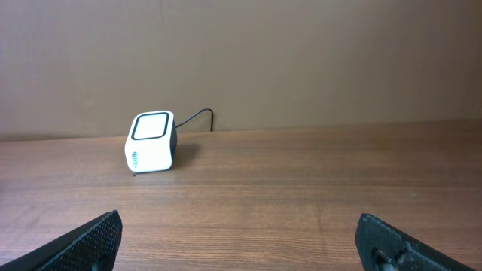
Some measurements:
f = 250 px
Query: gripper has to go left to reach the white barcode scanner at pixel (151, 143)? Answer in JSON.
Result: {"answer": true}
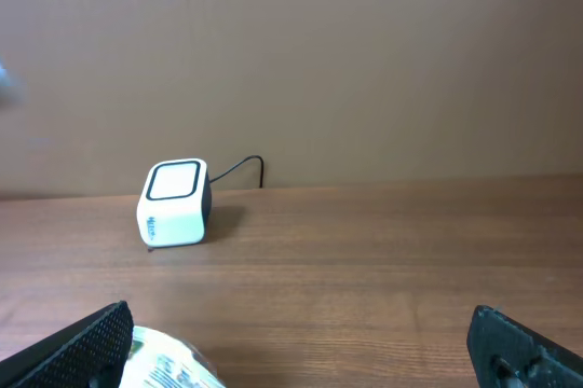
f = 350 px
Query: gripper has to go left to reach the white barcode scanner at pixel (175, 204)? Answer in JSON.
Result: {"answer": true}
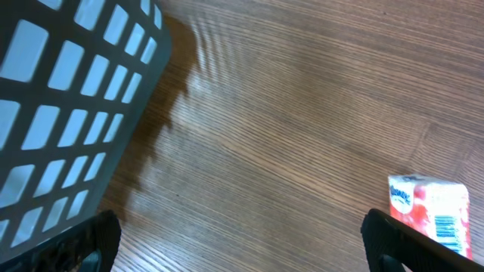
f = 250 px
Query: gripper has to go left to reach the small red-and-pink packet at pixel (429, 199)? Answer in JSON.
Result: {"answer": false}
